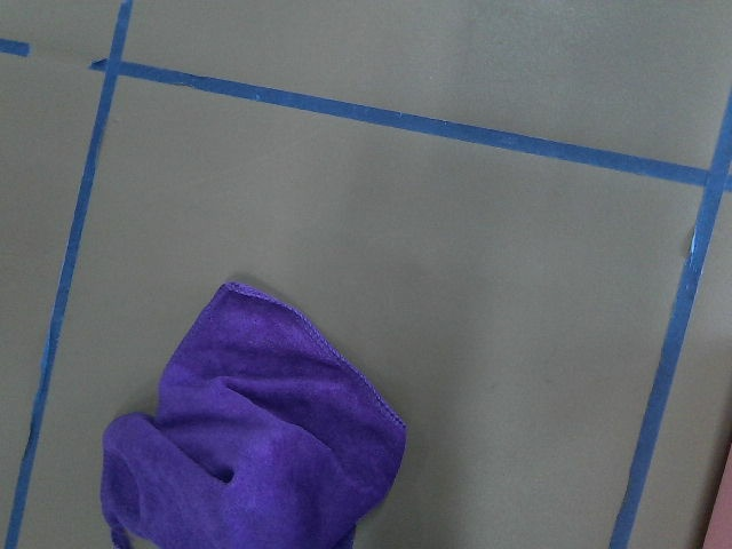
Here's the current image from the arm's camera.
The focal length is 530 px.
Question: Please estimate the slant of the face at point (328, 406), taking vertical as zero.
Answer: around 89°

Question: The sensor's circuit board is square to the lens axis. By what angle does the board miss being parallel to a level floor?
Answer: around 11°

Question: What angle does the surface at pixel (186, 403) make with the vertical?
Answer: around 59°

